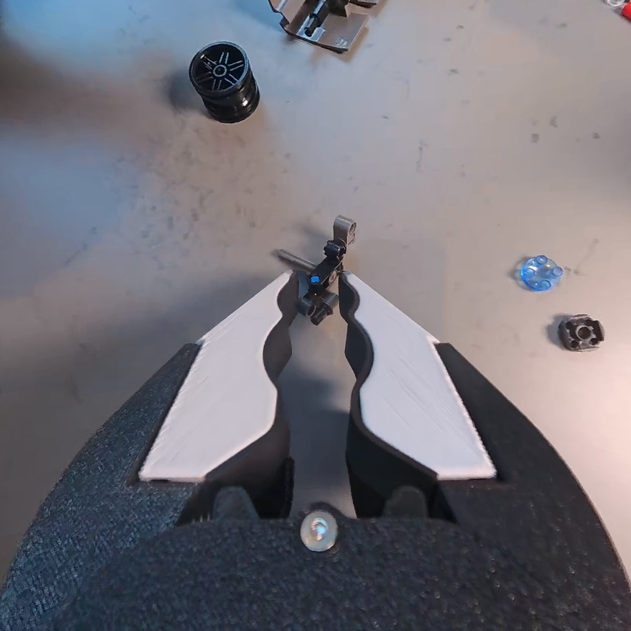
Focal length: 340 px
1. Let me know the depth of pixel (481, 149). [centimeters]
approx. 16.4 centimeters
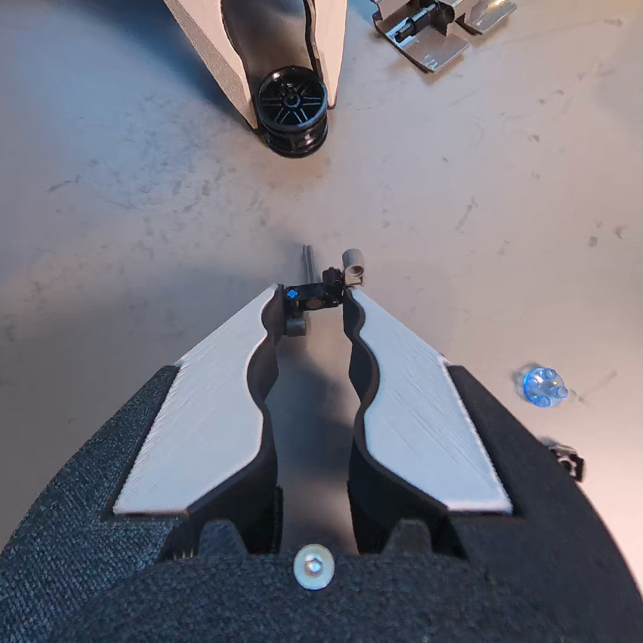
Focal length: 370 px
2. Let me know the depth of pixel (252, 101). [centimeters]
approx. 16.3 centimeters
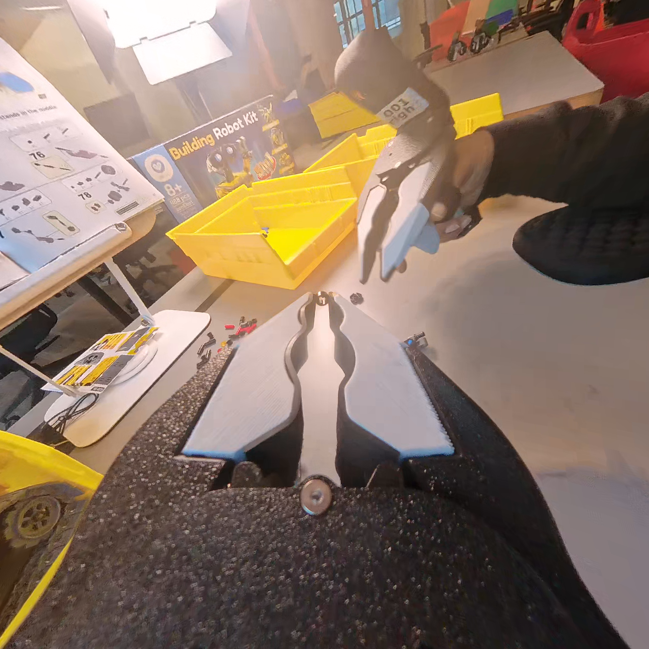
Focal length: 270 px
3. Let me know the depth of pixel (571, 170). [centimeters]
approx. 24.6 centimeters
